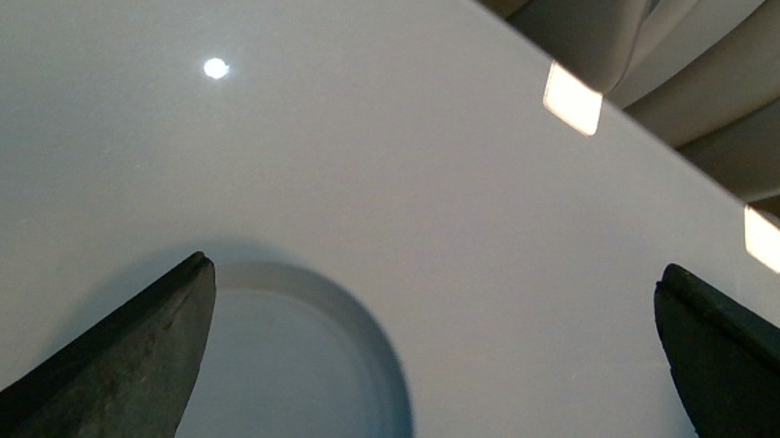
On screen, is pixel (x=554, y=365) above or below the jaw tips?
In the photo, pixel (x=554, y=365) is below the jaw tips.
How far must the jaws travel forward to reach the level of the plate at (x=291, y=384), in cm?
That'd be 13.0 centimetres.
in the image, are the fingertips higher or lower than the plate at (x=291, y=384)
In the image, the fingertips appear higher than the plate at (x=291, y=384).
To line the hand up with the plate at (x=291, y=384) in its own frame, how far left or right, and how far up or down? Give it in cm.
To line the gripper up with the plate at (x=291, y=384) in its own frame, it should move 6.3 centimetres to the left and 20.0 centimetres down.
